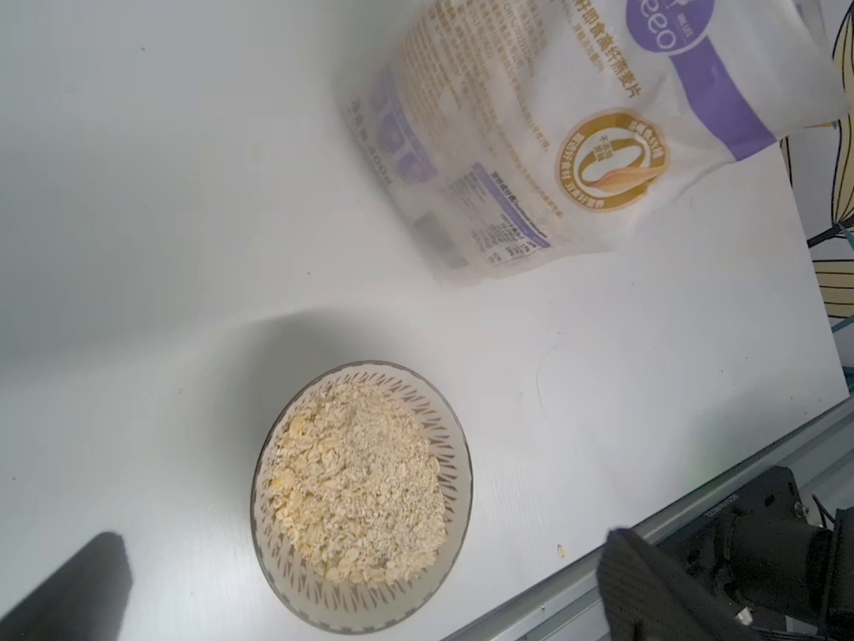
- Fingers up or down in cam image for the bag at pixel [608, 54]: Up
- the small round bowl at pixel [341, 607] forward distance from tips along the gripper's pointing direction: 7.5 cm
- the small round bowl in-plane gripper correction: 0.9 cm left; 14.5 cm down
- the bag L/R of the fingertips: Right
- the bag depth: 19.1 cm
